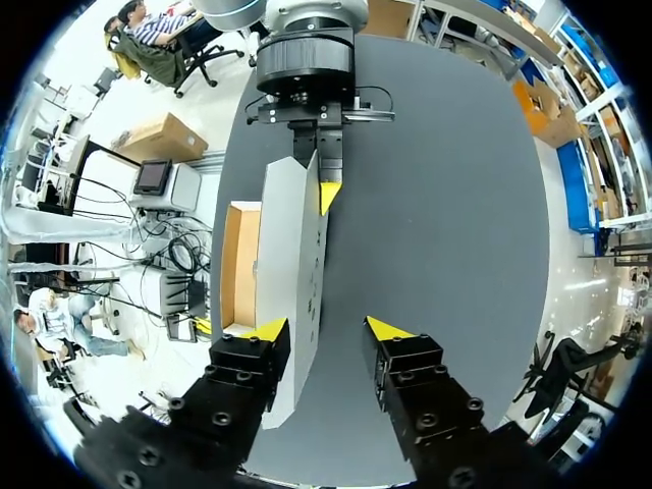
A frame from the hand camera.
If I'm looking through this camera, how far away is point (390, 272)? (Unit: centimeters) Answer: 30.9 centimeters.
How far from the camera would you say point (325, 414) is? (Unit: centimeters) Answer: 30.2 centimeters.
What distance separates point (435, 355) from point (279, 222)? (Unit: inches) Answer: 4.3 inches.
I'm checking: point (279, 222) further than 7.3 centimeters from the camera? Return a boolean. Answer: True
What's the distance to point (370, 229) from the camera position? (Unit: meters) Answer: 0.314 meters.
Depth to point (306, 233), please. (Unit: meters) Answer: 0.163 meters.
